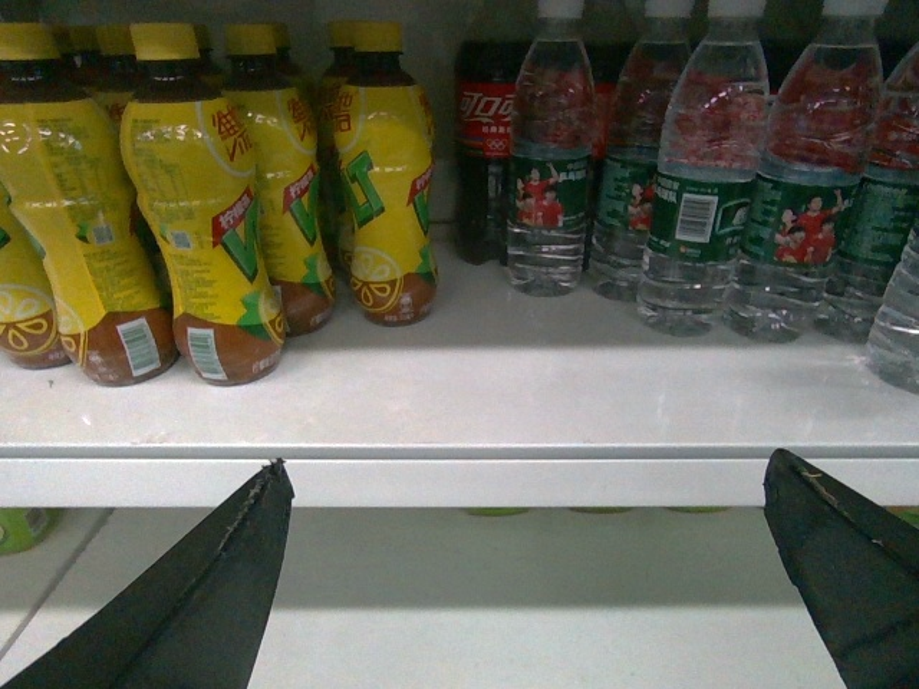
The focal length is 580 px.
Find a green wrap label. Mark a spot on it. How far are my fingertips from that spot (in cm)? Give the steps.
Where the fingertips would meet: pixel (525, 489), depth ≈ 10.0 cm
Green wrap label: pixel (700, 216), depth ≈ 38.2 cm
Ahead = object depth − fingertip depth = 38.2 − 10.0 = 28.2 cm
Right of the fingertips ≈ 14.0 cm
Down from the fingertips ≈ -11.8 cm
Straight-line distance = √(ahead² + right² + down²) = √(28.2² + 14.0² + (-11.8)²) = 33.6 cm
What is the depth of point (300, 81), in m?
0.370
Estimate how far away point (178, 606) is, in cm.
6.6
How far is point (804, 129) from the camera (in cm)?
35.2
